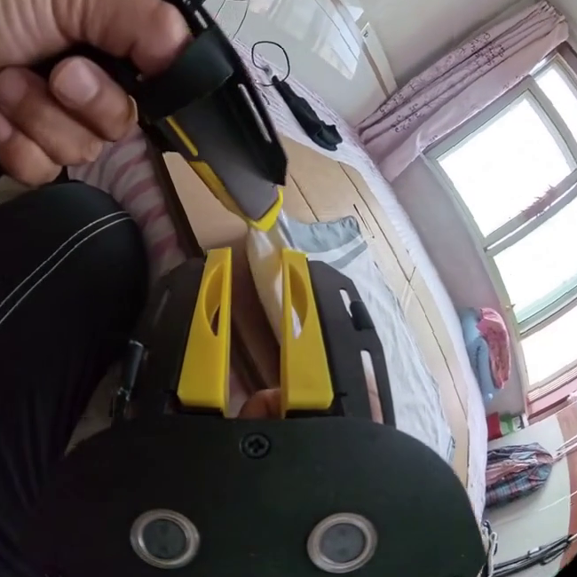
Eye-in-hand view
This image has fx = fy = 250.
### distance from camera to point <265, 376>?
About 0.318 metres.

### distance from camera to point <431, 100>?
About 2.317 metres.

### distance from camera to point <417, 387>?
About 0.699 metres.

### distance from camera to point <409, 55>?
About 1.964 metres.

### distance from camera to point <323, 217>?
About 0.684 metres.

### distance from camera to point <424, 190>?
About 2.889 metres.

